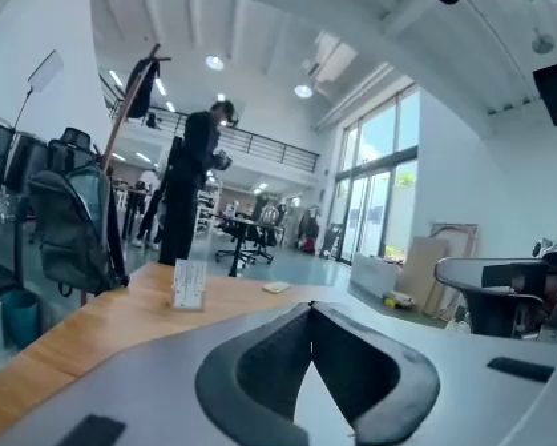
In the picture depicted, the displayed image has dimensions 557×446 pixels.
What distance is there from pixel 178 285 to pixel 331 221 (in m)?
5.318

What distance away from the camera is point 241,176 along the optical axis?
6.297 metres

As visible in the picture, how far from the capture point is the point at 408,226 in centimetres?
316.4

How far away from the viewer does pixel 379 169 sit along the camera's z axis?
410.9 centimetres

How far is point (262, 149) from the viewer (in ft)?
20.125

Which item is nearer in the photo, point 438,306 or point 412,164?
point 438,306

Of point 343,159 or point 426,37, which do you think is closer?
point 426,37

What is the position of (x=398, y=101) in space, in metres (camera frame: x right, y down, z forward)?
(2.762, -2.830, 3.710)

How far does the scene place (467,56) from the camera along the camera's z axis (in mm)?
1043

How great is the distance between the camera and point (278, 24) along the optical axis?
3.283m

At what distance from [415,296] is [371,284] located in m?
0.706

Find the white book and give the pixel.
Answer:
(326, 429)

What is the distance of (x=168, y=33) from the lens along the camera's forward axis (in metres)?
3.770

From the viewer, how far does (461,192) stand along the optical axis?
2.037m

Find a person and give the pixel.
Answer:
(192, 181)

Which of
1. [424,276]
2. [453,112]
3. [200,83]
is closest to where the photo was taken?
[453,112]

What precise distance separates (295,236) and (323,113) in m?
4.245

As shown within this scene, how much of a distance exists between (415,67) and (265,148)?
523.0 cm

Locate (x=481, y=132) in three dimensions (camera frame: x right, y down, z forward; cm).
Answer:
(262.6, -113.7, 168.2)
